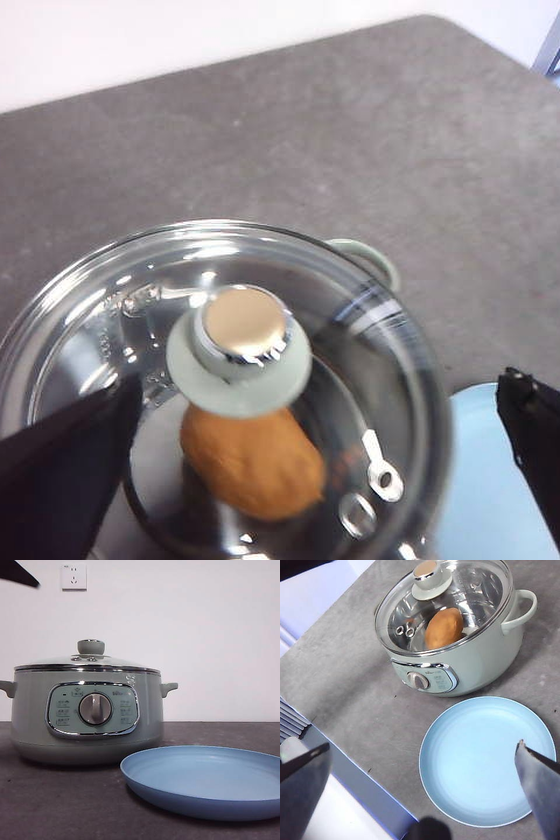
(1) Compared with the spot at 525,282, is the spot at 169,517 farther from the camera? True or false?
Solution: false
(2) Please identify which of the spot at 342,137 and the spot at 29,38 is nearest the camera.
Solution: the spot at 29,38
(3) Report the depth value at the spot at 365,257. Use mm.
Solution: Roughly 392 millimeters.
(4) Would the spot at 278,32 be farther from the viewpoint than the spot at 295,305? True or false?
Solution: true
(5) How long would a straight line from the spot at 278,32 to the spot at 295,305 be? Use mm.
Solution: About 599 millimeters, straight-line.
